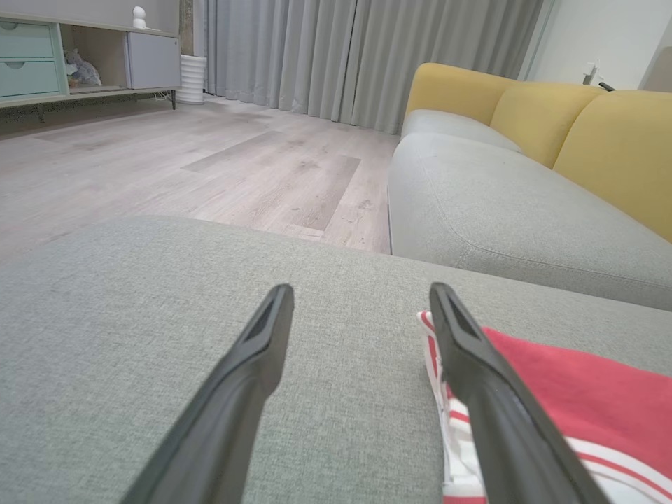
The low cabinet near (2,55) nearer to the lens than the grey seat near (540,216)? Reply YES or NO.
NO.
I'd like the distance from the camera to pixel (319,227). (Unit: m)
Approx. 1.282 m.
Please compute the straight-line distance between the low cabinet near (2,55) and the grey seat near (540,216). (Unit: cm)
Approx. 208.1 cm.
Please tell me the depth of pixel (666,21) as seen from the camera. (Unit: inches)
Approx. 51.6 in.
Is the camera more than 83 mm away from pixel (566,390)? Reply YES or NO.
YES.
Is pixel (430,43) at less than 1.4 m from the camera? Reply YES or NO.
NO.
